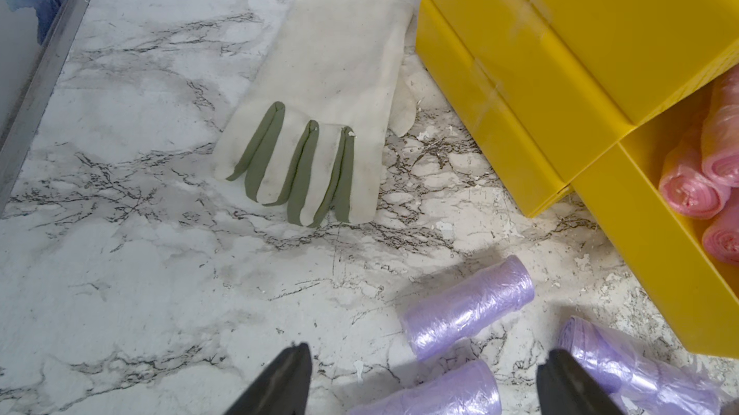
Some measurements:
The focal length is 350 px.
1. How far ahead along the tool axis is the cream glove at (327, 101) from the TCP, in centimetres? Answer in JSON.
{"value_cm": 26.3}
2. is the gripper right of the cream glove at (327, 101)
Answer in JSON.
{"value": true}
